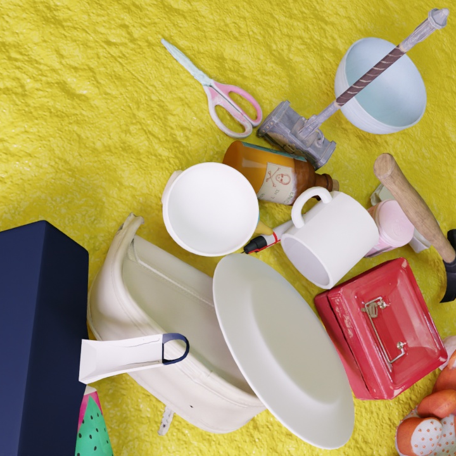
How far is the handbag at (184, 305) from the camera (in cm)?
64.5
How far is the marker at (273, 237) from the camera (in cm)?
77.0
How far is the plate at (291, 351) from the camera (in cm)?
64.9
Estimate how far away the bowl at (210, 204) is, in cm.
65.6
